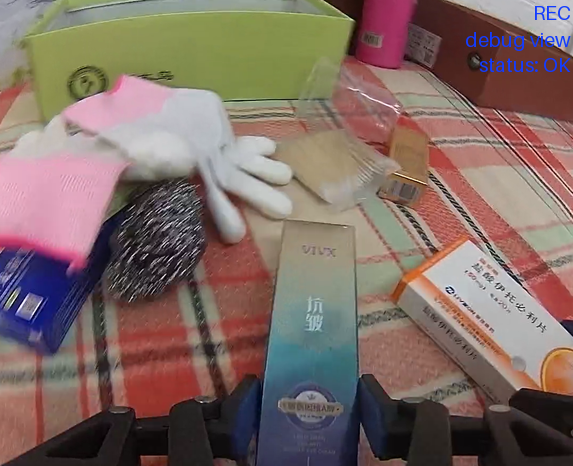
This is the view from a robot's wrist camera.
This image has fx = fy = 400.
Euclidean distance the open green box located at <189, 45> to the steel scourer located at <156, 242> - 200 millimetres
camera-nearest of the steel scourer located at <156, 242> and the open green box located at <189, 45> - the steel scourer
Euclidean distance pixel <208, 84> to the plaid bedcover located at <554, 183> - 370 millimetres
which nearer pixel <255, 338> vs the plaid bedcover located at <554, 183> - pixel <255, 338>
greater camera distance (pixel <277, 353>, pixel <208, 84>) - pixel <208, 84>
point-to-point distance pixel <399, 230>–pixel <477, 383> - 115 millimetres
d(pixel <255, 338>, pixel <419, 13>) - 533 millimetres
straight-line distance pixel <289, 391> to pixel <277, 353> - 16 millimetres
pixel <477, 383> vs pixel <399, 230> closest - pixel <477, 383>
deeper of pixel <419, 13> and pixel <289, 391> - pixel <419, 13>
